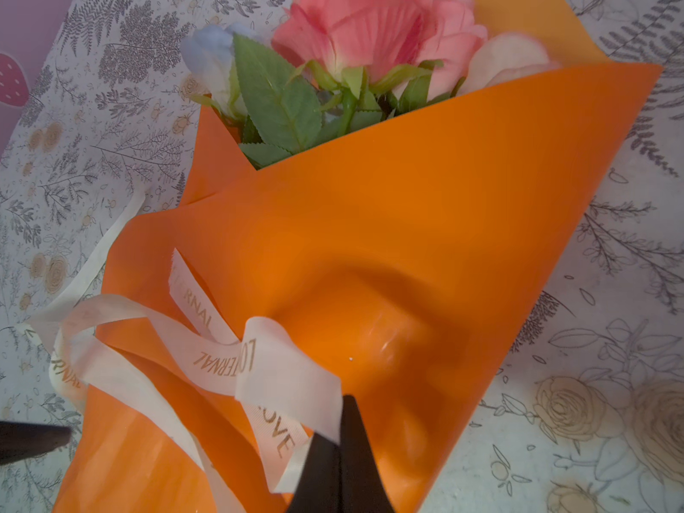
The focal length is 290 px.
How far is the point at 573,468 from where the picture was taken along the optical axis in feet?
0.446

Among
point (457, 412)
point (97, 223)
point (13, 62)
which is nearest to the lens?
point (457, 412)

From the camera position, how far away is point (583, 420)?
0.451 ft

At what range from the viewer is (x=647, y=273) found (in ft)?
0.451

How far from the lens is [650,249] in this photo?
13.8 centimetres

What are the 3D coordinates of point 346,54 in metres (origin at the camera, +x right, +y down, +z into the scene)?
(0.002, -0.086, 0.129)

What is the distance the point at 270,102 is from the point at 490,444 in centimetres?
20.4

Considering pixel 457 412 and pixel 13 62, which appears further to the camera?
pixel 13 62

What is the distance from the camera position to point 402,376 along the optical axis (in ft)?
0.405

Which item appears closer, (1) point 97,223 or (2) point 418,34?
(2) point 418,34

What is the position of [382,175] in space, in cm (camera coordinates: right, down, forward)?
(1.7, -3.3, 12.2)

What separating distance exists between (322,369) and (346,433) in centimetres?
2.0

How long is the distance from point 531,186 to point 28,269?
1.608ft

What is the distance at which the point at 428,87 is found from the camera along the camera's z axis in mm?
151

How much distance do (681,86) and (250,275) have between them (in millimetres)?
244

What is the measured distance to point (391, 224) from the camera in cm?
12.3

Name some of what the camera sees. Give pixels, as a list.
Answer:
- cream printed ribbon [219, 355]

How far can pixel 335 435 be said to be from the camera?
76mm
